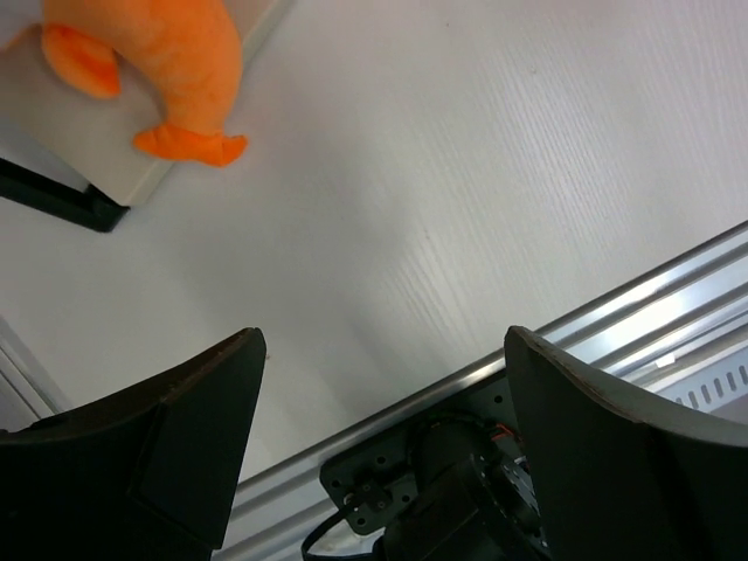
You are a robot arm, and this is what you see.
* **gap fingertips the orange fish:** 0.176 m
